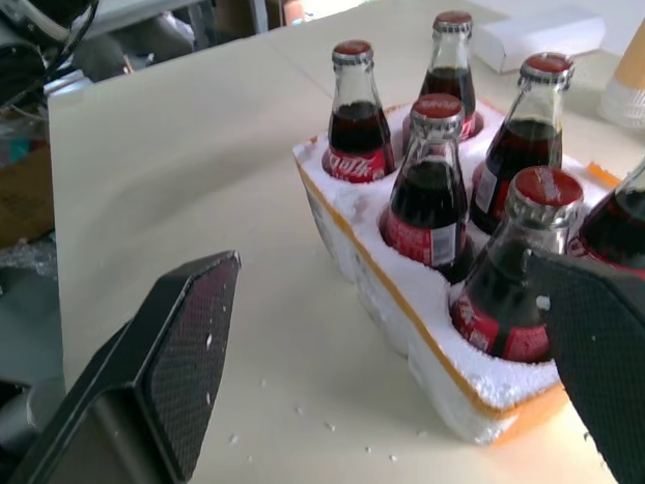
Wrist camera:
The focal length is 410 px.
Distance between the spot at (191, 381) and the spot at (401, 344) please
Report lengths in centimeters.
Approximately 23.7 centimeters
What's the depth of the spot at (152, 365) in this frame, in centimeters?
Approximately 5.9 centimeters
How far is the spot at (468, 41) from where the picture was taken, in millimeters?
Approximately 292 millimeters
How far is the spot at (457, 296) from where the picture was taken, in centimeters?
Approximately 25.0 centimeters
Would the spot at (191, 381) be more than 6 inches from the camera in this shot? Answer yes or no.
No
